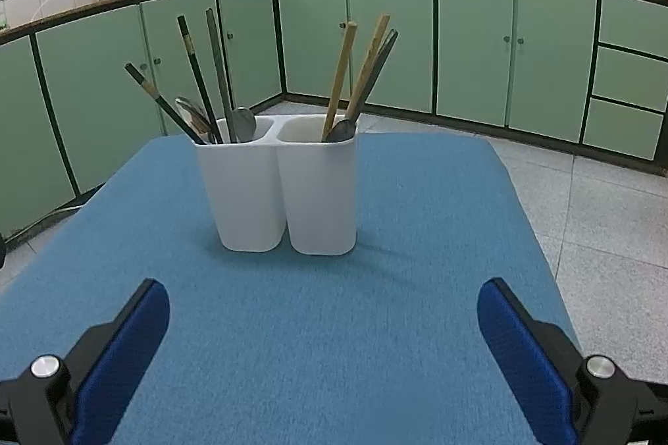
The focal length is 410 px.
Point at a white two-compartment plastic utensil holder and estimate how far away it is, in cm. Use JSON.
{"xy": [240, 174], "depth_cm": 36.3}
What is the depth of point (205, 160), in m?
0.359
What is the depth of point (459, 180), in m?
0.503
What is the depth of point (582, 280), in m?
0.954
